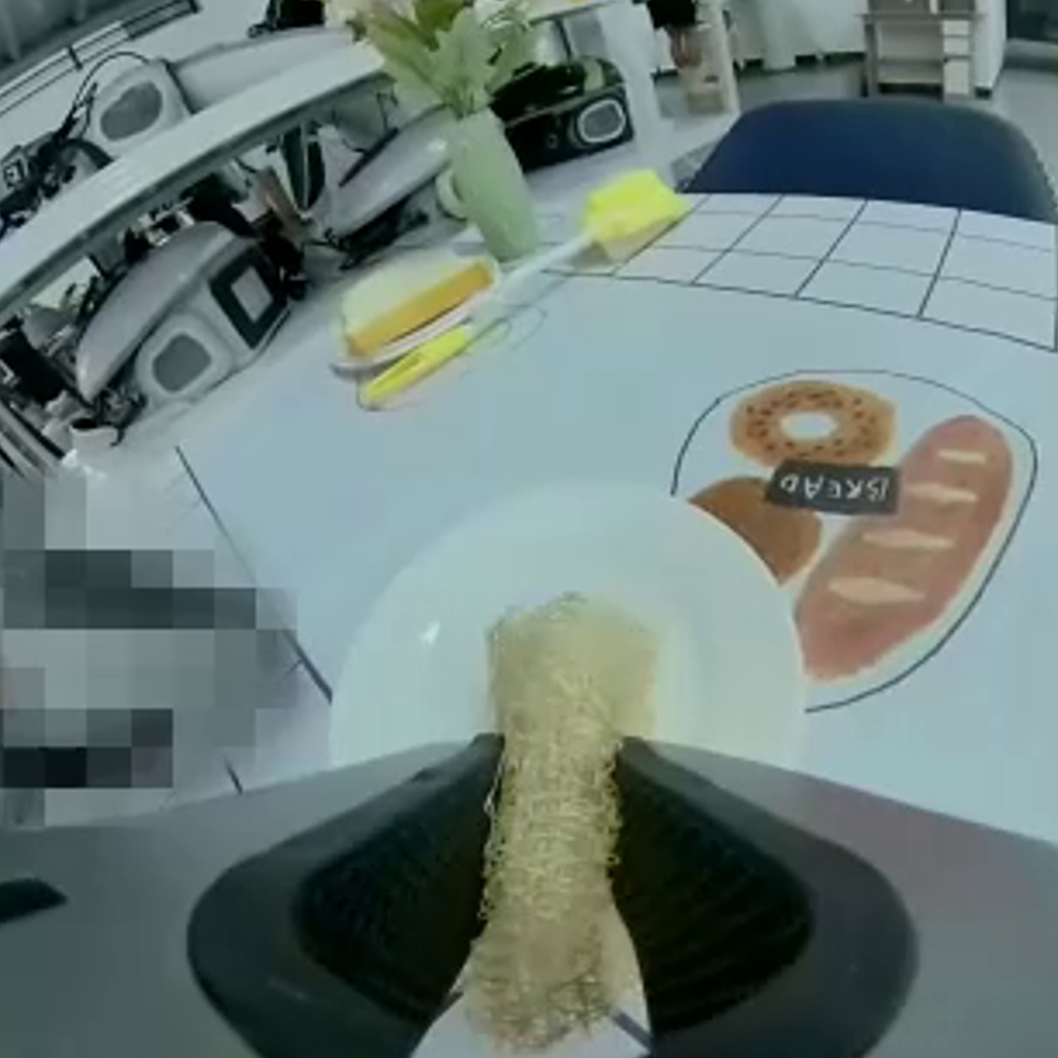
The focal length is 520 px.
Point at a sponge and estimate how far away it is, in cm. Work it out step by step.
Pixel: (413, 288)
Opposite edges: (342, 328), (476, 255)
Size in pixels = sqrt((476 - 342)^2 + (328 - 255)^2) = 153 px
Actual size: about 10.9 cm
Distance = focal length * actual size / size in pixels = 520 * 10.9 / 153 = 37.0 cm
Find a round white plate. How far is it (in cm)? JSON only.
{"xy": [634, 551], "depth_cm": 18.2}
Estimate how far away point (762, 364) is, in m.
0.241
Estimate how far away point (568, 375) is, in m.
0.286
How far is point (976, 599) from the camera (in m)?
0.134
